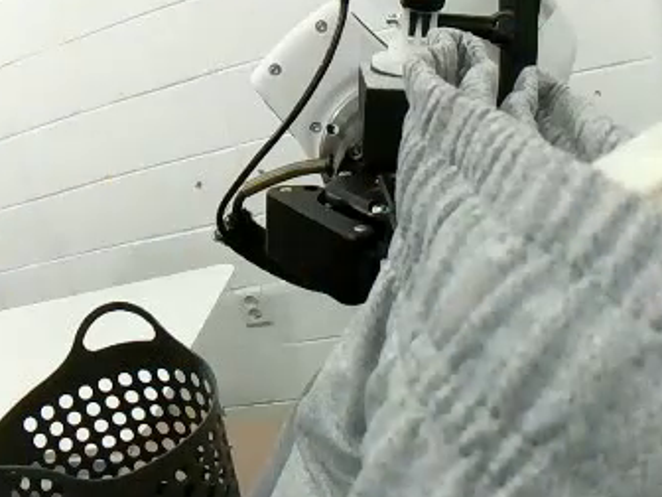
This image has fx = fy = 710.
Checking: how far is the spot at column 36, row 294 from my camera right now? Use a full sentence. In camera coordinates, the spot at column 36, row 294 has a depth of 2.00 meters.
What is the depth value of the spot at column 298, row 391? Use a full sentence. From where the picture was taken, the spot at column 298, row 391 is about 2.06 meters away.
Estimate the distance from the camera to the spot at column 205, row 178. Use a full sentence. The estimated depth of the spot at column 205, row 178 from the camera is 1.79 meters.
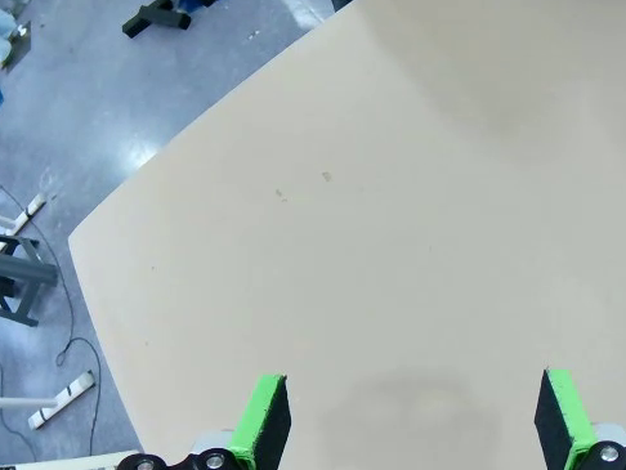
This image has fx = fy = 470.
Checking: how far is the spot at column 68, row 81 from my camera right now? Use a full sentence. In camera coordinates, the spot at column 68, row 81 has a depth of 2.18 meters.
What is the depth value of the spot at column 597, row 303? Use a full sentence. From where the picture was taken, the spot at column 597, row 303 is about 0.37 meters away.
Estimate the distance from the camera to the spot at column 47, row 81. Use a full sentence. The estimated depth of the spot at column 47, row 81 from the camera is 2.28 meters.
